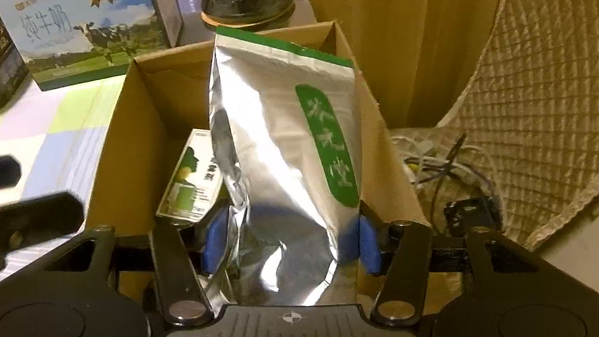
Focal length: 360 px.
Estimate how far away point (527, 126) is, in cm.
57.4
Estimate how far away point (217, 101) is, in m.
0.140
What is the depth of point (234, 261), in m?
0.112
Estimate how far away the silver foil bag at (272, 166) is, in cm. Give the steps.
True size: about 5.1 cm
Edges: (219, 168), (360, 164)
Size in pixels = sqrt((360 - 219)^2 + (168 - 164)^2) = 141 px
Distance = focal length * true size / size in pixels = 360 * 5.1 / 141 = 13.0 cm
